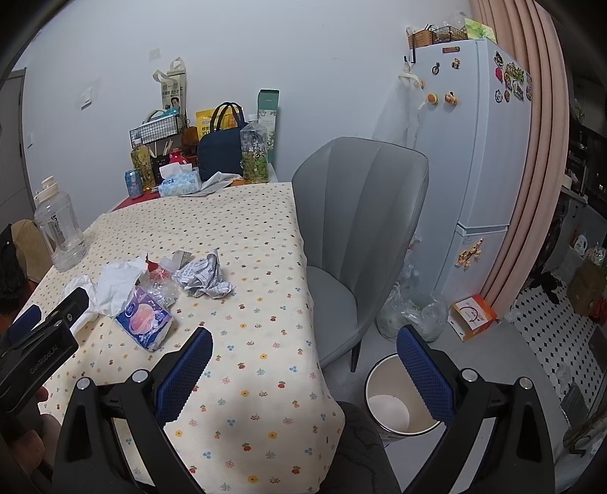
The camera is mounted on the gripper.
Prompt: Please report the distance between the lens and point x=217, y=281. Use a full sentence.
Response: Point x=217, y=281 appears at a camera distance of 30.0 cm.

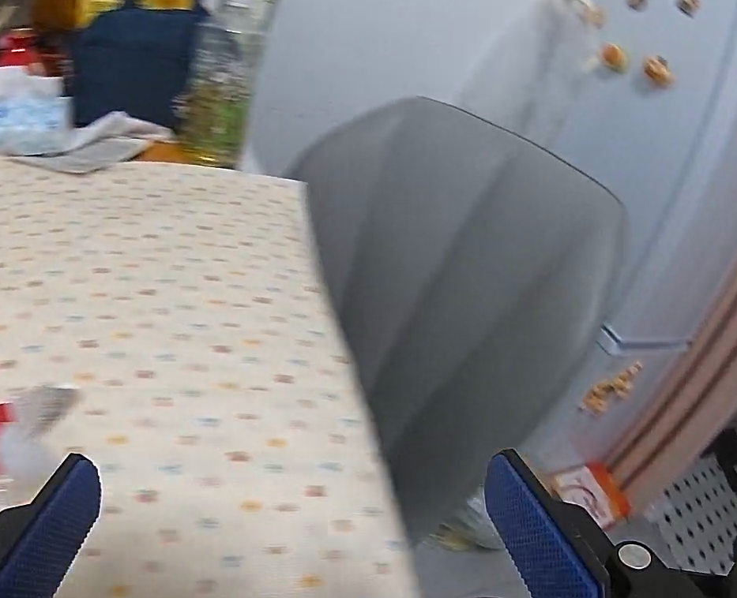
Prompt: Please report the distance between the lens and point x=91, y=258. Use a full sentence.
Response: Point x=91, y=258 appears at a camera distance of 34.7 cm.

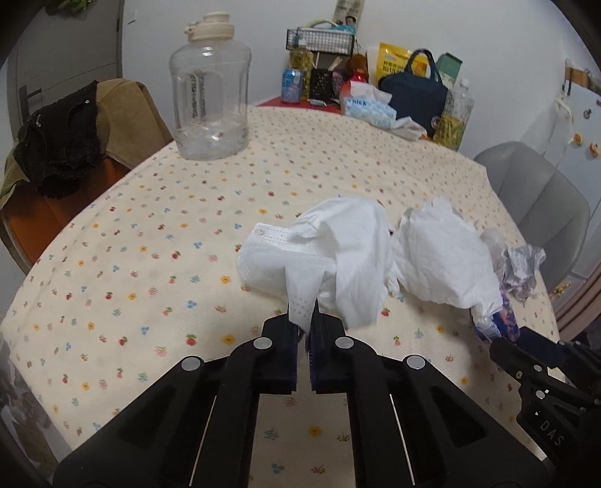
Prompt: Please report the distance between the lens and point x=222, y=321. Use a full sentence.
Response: Point x=222, y=321 appears at a camera distance of 14.5 cm.

